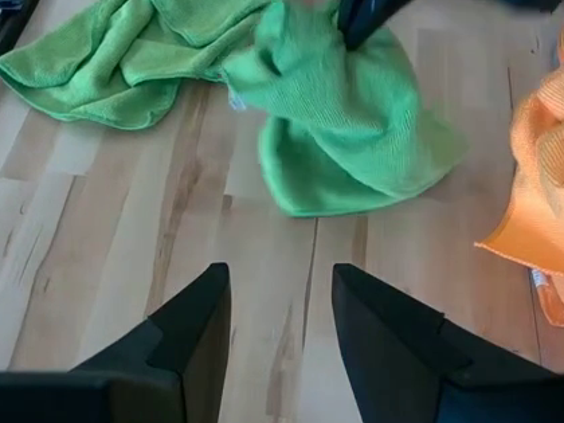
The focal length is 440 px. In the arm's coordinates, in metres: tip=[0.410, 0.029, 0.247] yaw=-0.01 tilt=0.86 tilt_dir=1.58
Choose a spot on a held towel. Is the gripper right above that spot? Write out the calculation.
Held towel: at (348, 134)
Spot straight below the gripper: (265, 392)
Gap right in the picture ~ 0.064 m
Gap up in the picture ~ 0.165 m
Picture right, in the arm's axes = (cos(yaw), sin(yaw)) = (cos(-0.01), sin(-0.01)) = (1.000, -0.010)
Picture up, in the arm's axes = (-sin(yaw), cos(yaw)) = (0.010, 1.000)
Move = gap right * picture right + gap up * picture up = 0.064 * (1.000, -0.010) + 0.165 * (0.010, 1.000) = (0.066, 0.164) m
Target = tip + move = (0.410, 0.029) + (0.066, 0.164) = (0.476, 0.193) m
Distance to move = sqrt(0.066**2 + 0.164**2) = 0.177 m
Lined up (within 0.02 m)? 0.177 >= 0.02, so no
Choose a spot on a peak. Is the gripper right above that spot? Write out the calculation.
Peak: at (348, 53)
Spot straight below the gripper: (265, 392)
Gap right in the picture ~ 0.063 m
Gap up in the picture ~ 0.210 m
Picture right, in the arm's axes = (cos(yaw), sin(yaw)) = (cos(-0.01), sin(-0.01)) = (1.000, -0.010)
Picture up, in the arm's axes = (-sin(yaw), cos(yaw)) = (0.010, 1.000)
Move = gap right * picture right + gap up * picture up = 0.063 * (1.000, -0.010) + 0.210 * (0.010, 1.000) = (0.065, 0.209) m
Target = tip + move = (0.410, 0.029) + (0.065, 0.209) = (0.475, 0.238) m
Distance to move = sqrt(0.065**2 + 0.209**2) = 0.219 m
Lined up (within 0.02 m)? 0.219 >= 0.02, so no
